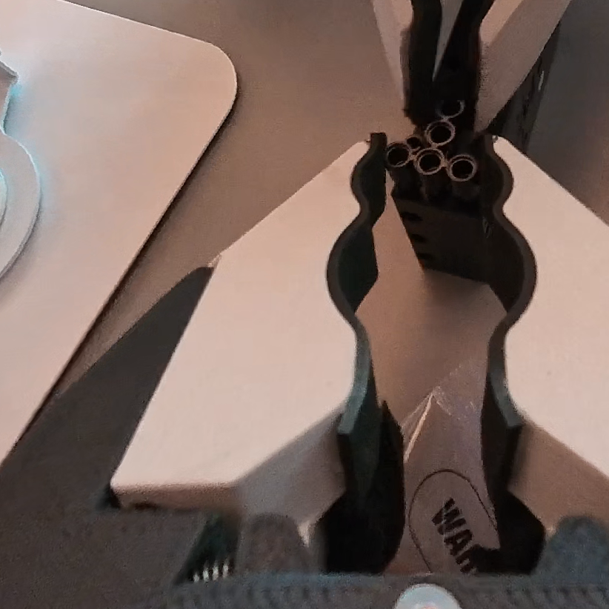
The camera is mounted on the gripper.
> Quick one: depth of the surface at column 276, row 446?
It's roughly 7.3cm from the lens.
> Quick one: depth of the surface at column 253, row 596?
It's roughly 5.8cm from the lens.
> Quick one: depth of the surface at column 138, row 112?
It's roughly 25.8cm from the lens.
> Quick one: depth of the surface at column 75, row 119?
It's roughly 26.8cm from the lens.
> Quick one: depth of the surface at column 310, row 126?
It's roughly 23.3cm from the lens.
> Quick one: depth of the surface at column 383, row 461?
It's roughly 17.6cm from the lens.
